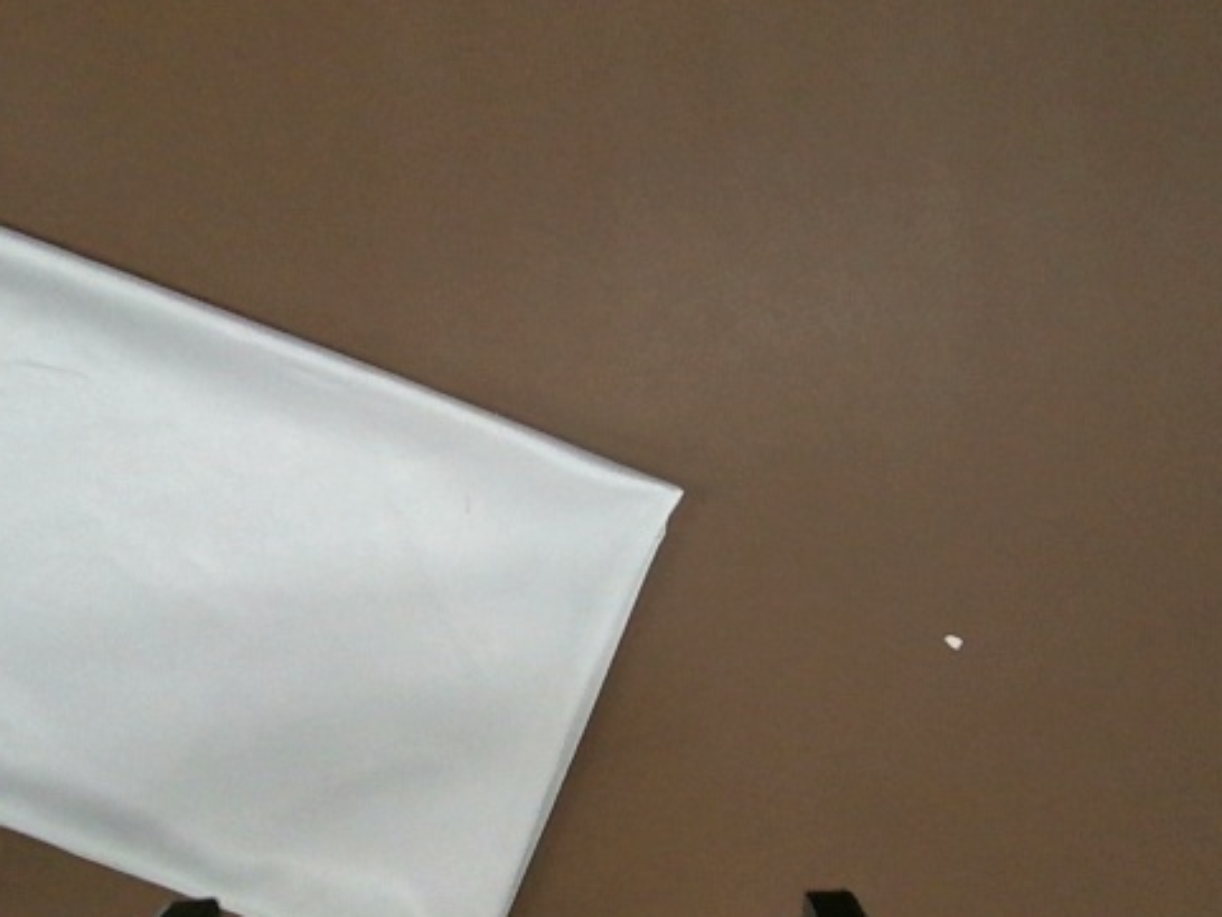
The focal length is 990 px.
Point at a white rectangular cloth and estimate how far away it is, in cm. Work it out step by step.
Position in the image: (151, 582)
Endpoints: (24, 832), (224, 313)
Size in the image = sqrt((224 - 24)^2 + (832 - 313)^2) = 556 px
Real size ≈ 34.9 cm
Distance from the camera = focal length * real size / size in the image = 990 * 34.9 / 556 = 62.1 cm
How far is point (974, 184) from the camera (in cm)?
56.4
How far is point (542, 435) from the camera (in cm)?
58.4
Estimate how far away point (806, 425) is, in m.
0.582
